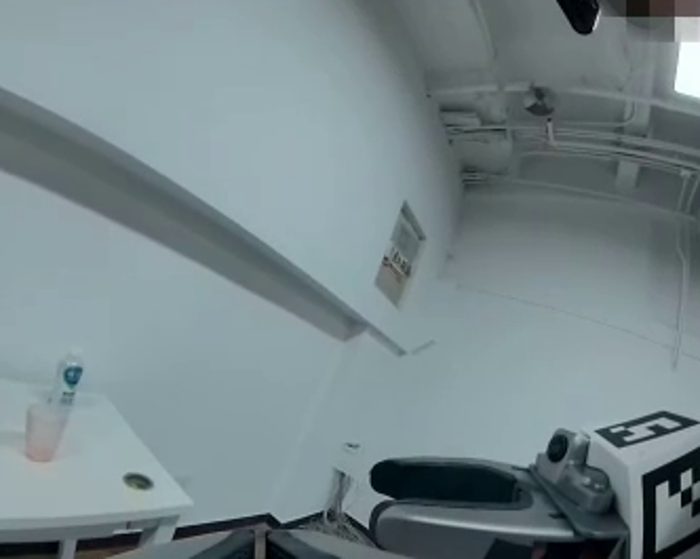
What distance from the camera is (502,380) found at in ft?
6.935

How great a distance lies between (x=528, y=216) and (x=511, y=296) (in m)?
0.714

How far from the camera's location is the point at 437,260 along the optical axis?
2616mm

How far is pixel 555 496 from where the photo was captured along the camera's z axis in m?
0.150

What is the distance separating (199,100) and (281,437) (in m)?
1.622

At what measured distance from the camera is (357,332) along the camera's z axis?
1.999m

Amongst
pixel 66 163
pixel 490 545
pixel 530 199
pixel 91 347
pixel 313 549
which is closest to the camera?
pixel 313 549

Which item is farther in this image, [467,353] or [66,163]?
[467,353]

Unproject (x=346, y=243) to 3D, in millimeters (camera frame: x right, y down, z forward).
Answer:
(-13, -172, 1594)

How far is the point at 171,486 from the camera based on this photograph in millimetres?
498

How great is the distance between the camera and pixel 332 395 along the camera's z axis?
1.916m

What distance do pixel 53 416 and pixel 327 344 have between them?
1.532 m

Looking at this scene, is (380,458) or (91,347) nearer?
(91,347)

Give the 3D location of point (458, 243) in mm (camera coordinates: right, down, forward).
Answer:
(894, -313, 2768)

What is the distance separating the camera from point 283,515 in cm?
168.2

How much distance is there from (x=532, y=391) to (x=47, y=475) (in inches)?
97.08

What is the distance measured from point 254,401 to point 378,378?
1.095 metres

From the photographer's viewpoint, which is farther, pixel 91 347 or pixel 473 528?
pixel 91 347

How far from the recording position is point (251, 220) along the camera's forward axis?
3.654ft

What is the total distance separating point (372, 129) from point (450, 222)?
1271mm

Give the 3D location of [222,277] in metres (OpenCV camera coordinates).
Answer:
(-0.490, -0.025, 1.199)

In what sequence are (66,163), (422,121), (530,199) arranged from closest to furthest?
(66,163), (422,121), (530,199)

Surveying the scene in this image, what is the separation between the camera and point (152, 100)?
782 millimetres
